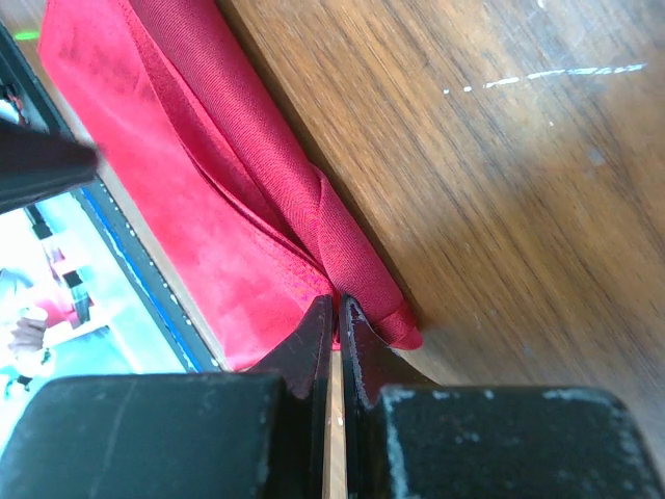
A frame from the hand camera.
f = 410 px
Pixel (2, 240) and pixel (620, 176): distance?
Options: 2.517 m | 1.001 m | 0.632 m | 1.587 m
1.587 m

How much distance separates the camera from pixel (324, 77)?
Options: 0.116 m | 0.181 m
0.116 m

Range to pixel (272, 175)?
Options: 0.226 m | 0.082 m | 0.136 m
0.136 m

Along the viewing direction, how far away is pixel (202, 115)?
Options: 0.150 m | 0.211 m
0.150 m

